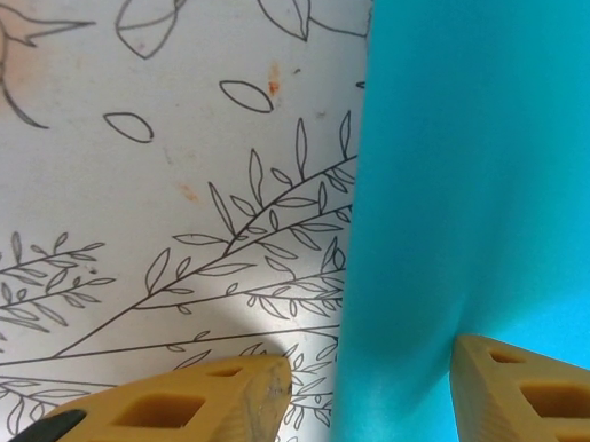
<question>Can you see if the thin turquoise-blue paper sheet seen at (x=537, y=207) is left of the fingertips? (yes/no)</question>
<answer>no</answer>
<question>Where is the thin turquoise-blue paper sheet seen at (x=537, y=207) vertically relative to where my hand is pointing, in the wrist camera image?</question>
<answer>Move 33 millimetres up.</answer>
